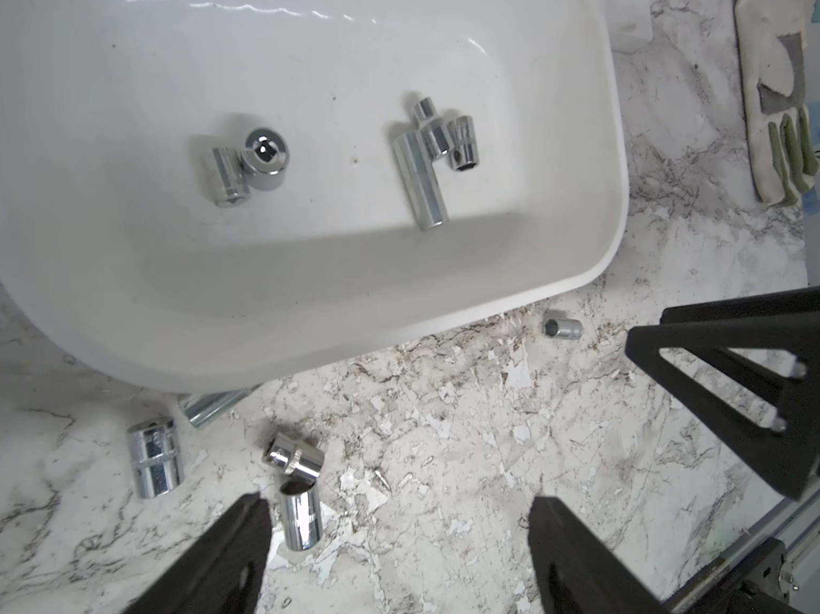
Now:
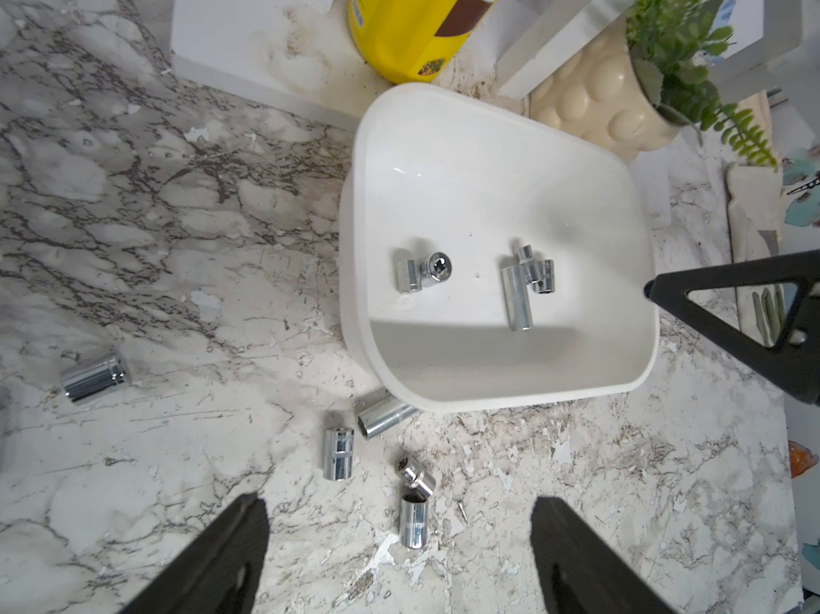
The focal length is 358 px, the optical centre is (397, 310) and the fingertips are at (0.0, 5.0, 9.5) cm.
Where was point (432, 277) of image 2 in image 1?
[265, 171]
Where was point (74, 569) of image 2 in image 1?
out of view
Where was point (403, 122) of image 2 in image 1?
out of view
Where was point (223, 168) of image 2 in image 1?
out of view
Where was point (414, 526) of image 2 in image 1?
[296, 524]
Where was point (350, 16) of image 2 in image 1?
out of view
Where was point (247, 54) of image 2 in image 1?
out of view
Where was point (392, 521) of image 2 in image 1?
[276, 516]
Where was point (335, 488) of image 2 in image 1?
[173, 499]
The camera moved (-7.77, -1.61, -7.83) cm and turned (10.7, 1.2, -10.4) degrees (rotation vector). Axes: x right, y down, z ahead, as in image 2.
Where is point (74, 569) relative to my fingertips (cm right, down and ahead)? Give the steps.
In image 1: out of view, so can't triangulate
Depth: about 16.0 cm
Right of the camera: about -14.5 cm
Down from the camera: about 10.9 cm
Offset = (right, down, depth) - fingertips = (-14.5, 10.9, 16.0) - (0.0, 5.0, 9.5) = (-14.5, 5.9, 6.5) cm
Between the fingers? no
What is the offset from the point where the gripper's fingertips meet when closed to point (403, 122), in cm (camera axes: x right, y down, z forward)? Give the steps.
In image 1: out of view, so can't triangulate
Depth: about 20.8 cm
Right of the camera: about 0.3 cm
Down from the camera: about -10.3 cm
Offset = (right, down, depth) - fingertips = (0.3, -10.3, 20.8) - (0.0, 5.0, 9.5) = (0.3, -15.3, 11.3) cm
Between the fingers? no
